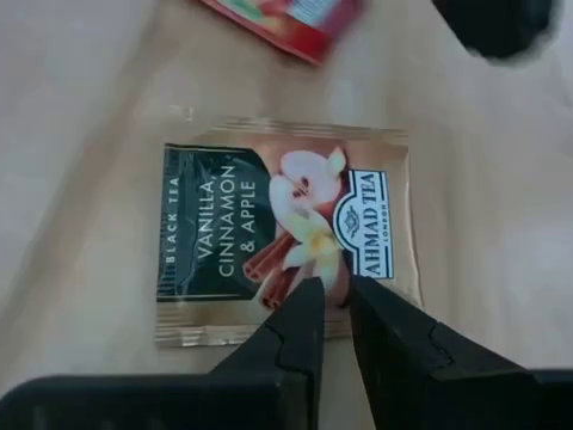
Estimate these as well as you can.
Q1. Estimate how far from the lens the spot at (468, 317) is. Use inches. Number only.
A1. 4.6

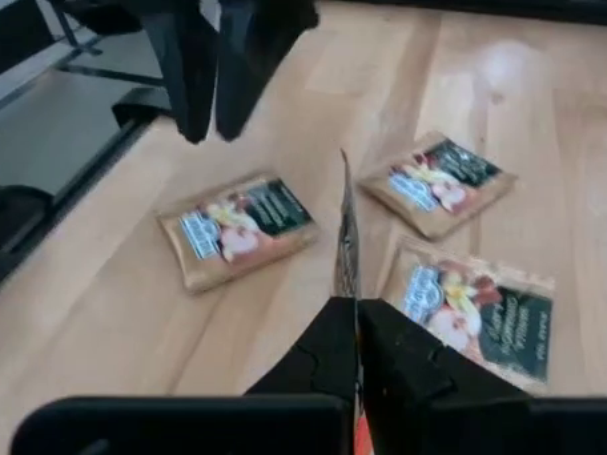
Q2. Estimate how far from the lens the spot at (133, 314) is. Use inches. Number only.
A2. 8.1

